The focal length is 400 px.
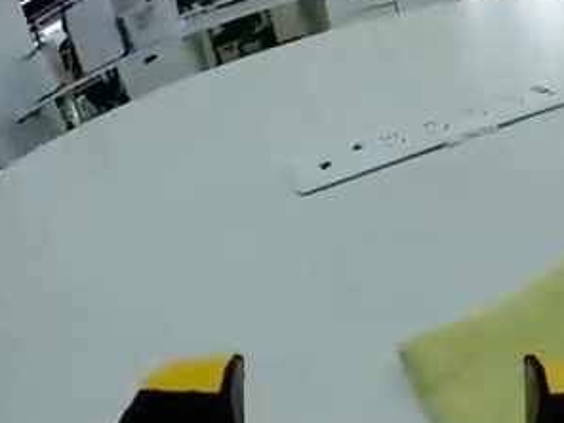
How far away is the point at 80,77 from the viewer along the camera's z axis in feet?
6.523

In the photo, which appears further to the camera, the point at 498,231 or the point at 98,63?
the point at 98,63

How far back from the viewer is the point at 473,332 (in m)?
0.166

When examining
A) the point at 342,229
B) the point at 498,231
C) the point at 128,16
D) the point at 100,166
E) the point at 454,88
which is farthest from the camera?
the point at 128,16

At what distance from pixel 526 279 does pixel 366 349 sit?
93 mm

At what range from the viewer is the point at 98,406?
21.7 cm

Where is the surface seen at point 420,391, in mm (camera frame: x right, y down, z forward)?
(57, 81, 159)

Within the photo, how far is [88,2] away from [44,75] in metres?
0.474

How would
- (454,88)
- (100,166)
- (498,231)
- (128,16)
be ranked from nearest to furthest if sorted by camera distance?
(498,231) < (454,88) < (100,166) < (128,16)

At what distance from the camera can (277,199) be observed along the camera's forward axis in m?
0.328

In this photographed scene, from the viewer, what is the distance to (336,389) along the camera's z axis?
17.8 cm

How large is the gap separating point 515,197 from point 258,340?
0.187m

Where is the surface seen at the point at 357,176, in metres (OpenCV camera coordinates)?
(0.059, -0.028, 0.314)

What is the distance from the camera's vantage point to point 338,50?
64.2 cm

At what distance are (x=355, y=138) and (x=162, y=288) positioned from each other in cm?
21.4

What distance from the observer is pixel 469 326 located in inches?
6.66

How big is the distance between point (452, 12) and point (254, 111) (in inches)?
19.58

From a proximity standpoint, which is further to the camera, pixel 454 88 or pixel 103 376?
pixel 454 88

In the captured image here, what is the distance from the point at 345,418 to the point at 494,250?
126 mm

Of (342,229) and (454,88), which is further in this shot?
(454,88)

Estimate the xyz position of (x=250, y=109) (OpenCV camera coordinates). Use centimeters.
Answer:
(-4.5, -13.3, 52.2)

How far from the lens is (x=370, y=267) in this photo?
0.233 metres

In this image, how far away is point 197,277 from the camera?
0.283 meters
